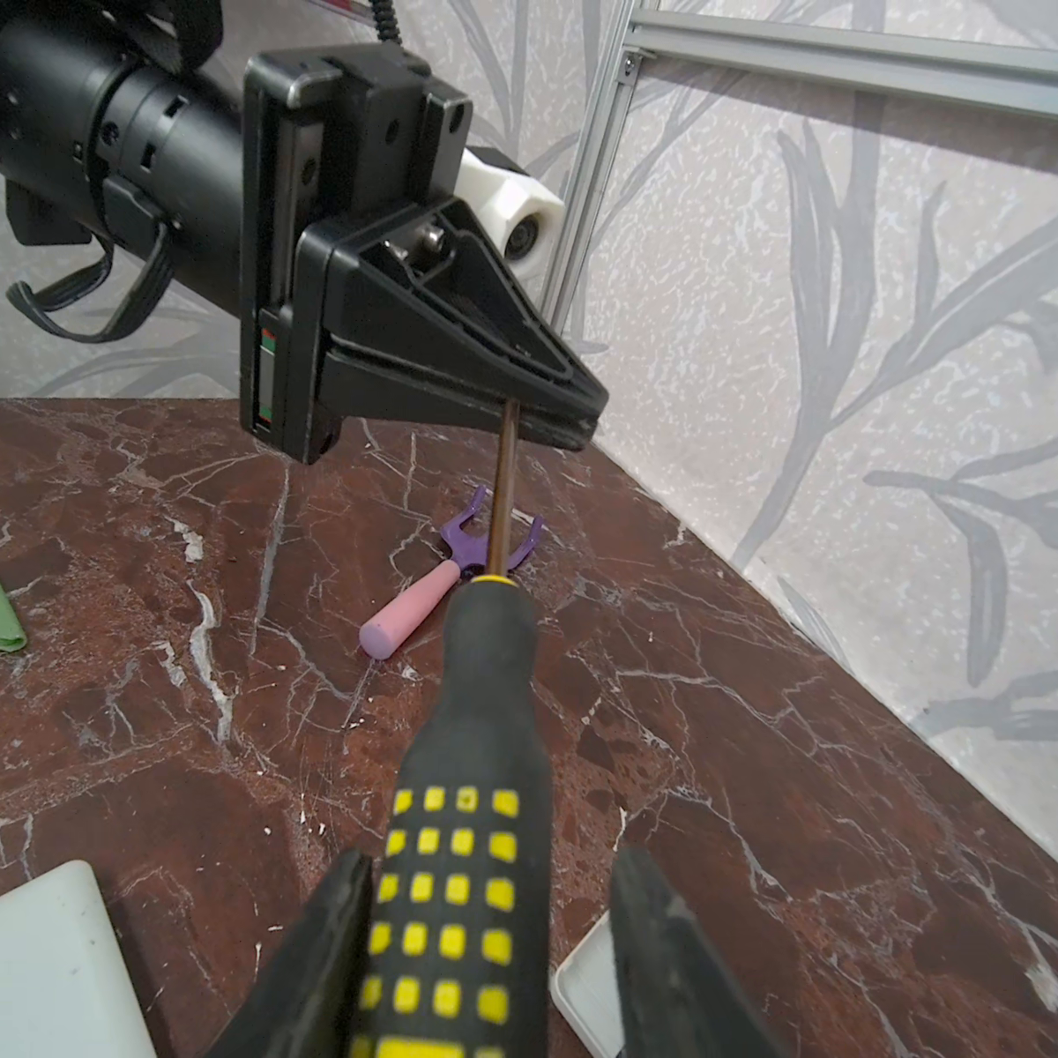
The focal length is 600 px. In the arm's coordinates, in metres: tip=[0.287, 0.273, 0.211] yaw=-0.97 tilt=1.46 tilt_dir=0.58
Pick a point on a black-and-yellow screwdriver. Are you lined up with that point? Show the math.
Black-and-yellow screwdriver: at (465, 825)
Where the gripper would land, going straight down: (477, 874)
Error right in the picture ≈ -0.007 m
Error up in the picture ≈ -0.007 m (as if seen from straight overhead; perspective puts the point's pixel above the landing spot)
Picture right, in the arm's axes = (cos(yaw), sin(yaw)) = (cos(-0.97), sin(-0.97)) = (0.565, -0.825)
Picture up, in the arm's axes = (-sin(yaw), cos(yaw)) = (0.825, 0.565)
Move = error right · picture right + error up · picture up = -0.007 · (0.565, -0.825) + (-0.007) · (0.825, 0.565) = (-0.010, 0.002) m
Target = tip + move = (0.287, 0.273) + (-0.010, 0.002) = (0.277, 0.275) m
Length of the move = √((-0.010)² + 0.002²) = 0.010 m
Lined up (within 0.02 m)? 0.010 < 0.02, so yes
